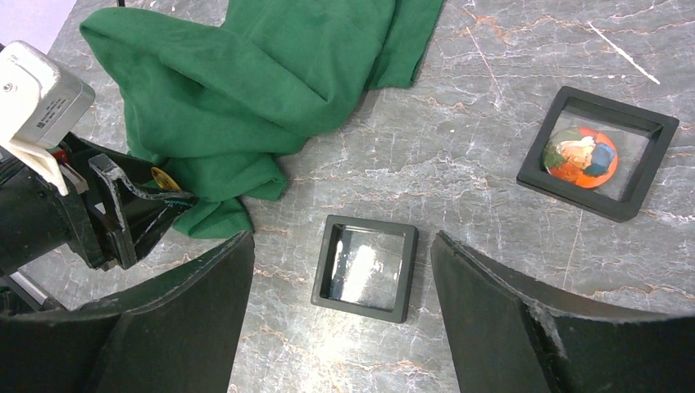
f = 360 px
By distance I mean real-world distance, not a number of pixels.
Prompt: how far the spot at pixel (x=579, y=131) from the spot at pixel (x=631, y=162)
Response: About 3.9 centimeters.

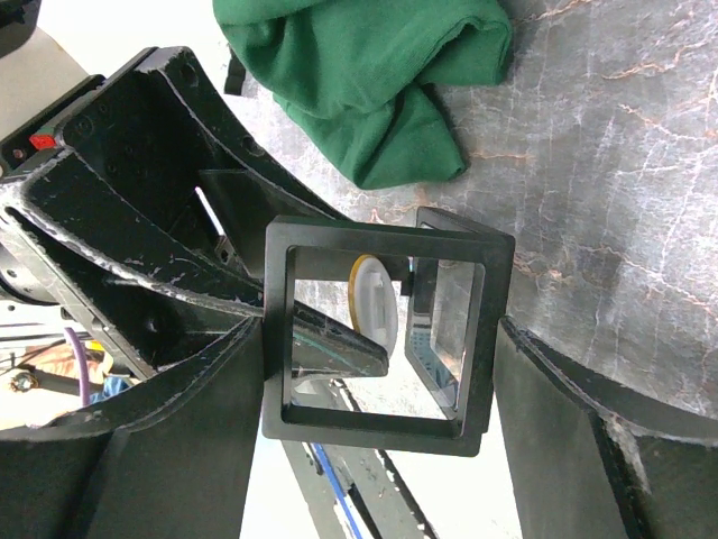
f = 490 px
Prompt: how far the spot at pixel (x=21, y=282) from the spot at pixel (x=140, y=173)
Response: About 6.0 centimeters.

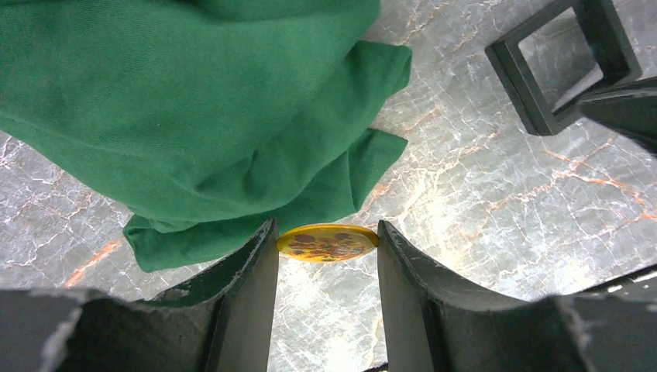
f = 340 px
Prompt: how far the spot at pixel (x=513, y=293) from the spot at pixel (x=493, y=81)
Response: About 15.9 centimeters.

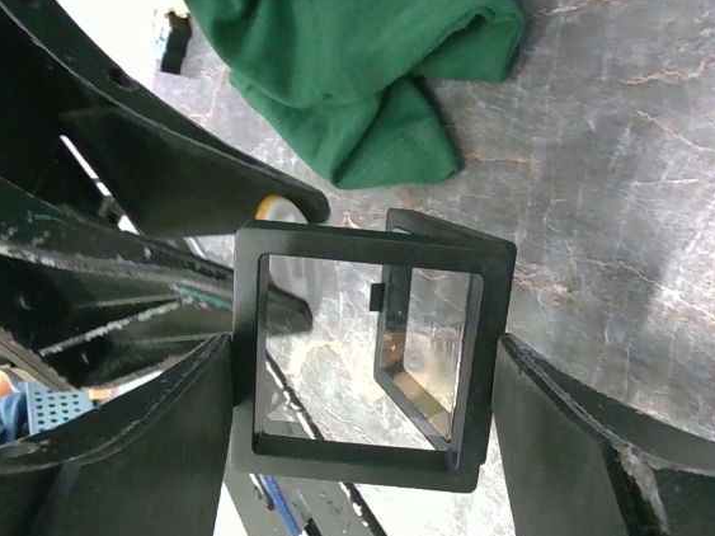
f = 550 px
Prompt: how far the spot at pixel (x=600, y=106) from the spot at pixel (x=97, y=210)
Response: About 17.6 centimeters.

